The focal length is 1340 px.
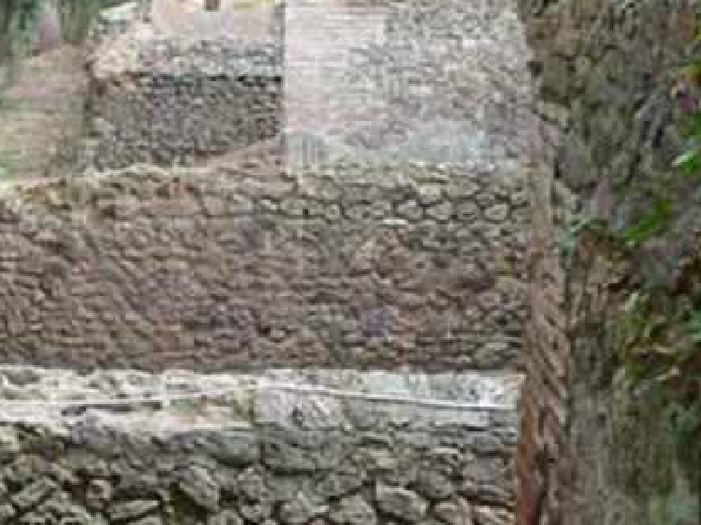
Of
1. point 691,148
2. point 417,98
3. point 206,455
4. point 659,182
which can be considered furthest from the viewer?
point 417,98

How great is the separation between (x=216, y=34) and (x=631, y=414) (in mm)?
14564

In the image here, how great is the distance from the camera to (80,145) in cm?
1432

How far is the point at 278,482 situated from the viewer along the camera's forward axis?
208 inches

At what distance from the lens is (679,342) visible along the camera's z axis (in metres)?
2.08

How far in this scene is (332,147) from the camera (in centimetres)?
1221

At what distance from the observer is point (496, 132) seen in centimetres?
1319

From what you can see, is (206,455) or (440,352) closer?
(206,455)

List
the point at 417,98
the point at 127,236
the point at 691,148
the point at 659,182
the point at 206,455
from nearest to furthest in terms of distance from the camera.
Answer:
the point at 691,148 < the point at 659,182 < the point at 206,455 < the point at 127,236 < the point at 417,98

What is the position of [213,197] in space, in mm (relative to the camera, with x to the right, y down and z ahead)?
(-971, -459, 9427)

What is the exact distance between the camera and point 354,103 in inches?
508

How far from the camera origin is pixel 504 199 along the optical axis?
31.2 feet

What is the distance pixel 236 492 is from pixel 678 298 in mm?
3393

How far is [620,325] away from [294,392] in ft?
9.46

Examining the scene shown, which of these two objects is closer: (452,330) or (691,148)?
(691,148)

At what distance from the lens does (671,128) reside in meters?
2.36

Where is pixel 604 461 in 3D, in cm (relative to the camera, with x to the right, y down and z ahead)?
(49, 39, 270)

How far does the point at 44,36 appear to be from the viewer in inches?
963

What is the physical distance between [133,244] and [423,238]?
80.7 inches

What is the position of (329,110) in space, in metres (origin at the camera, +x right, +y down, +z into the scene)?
(-0.21, -1.46, 12.90)

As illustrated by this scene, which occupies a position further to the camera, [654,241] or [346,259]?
[346,259]

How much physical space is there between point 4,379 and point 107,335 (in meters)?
3.97

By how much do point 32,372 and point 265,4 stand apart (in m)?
13.7
